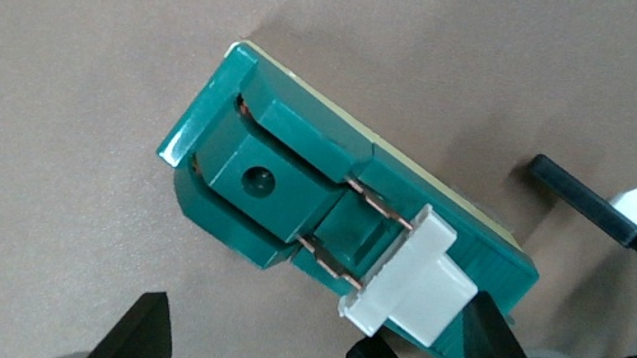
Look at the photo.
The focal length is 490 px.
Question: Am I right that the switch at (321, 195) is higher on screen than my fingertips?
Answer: yes

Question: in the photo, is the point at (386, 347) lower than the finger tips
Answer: yes

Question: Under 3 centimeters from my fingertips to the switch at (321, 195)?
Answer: no

